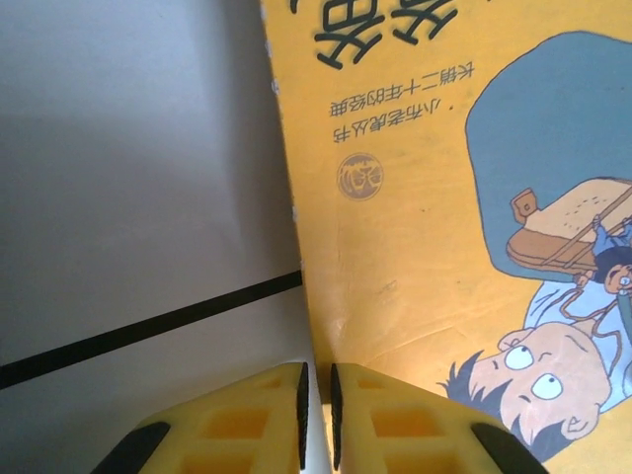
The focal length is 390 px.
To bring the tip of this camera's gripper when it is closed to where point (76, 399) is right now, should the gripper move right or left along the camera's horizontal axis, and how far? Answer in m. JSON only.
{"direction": "left", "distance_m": 0.047}

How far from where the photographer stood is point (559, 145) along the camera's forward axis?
10.4 centimetres

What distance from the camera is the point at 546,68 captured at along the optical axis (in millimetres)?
97

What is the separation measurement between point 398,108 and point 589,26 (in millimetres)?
57

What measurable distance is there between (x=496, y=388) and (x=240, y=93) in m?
0.108

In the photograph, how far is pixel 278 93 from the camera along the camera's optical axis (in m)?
0.076

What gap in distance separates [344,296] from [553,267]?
65 millimetres

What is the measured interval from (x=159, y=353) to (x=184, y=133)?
46mm

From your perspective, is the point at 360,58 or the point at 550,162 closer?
the point at 360,58

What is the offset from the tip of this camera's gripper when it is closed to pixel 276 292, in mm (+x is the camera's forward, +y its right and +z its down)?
(3, -11, -21)

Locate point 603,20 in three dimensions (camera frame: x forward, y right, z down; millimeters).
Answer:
(98, 73, -55)

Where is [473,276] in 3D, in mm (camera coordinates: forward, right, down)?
(104, 43, 10)

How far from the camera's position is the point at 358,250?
0.291 ft

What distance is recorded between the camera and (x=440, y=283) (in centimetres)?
10.0

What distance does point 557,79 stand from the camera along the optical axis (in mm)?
98

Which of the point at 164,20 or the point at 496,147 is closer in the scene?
the point at 164,20

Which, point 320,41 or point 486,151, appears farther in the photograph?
point 486,151

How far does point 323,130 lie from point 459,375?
0.078 m

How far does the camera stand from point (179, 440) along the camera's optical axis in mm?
59

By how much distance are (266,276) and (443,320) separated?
4.8cm

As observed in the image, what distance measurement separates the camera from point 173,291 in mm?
82

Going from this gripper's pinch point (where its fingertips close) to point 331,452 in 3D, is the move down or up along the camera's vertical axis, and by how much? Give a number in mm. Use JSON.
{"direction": "down", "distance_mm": 25}

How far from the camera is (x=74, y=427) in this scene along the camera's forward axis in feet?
0.246

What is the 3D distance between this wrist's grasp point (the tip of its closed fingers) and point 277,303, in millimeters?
21

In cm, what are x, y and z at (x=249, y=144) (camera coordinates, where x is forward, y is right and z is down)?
(8.8, -1.5, -2.1)
